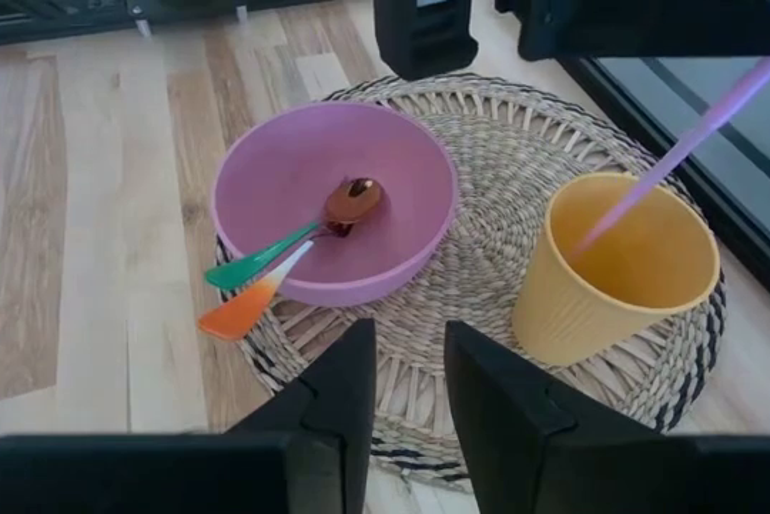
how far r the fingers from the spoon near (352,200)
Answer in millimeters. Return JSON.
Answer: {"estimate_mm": 234}
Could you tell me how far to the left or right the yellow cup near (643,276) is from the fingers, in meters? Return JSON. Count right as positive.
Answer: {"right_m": 0.141}
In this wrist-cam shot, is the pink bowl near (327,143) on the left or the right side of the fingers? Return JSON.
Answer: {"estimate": "left"}
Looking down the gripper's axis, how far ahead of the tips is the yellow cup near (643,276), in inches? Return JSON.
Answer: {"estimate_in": 5.5}
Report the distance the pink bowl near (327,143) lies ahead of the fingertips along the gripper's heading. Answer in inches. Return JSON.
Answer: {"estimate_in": 9.8}
